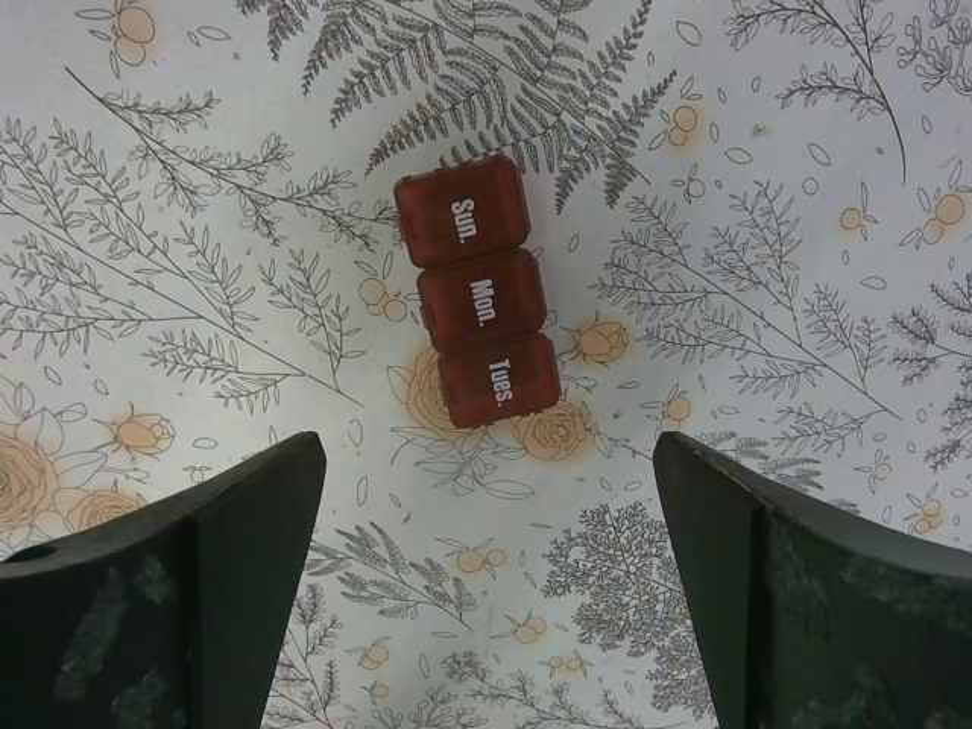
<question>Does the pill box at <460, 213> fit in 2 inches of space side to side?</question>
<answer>yes</answer>
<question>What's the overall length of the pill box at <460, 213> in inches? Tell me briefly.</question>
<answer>Roughly 1.5 inches.</answer>
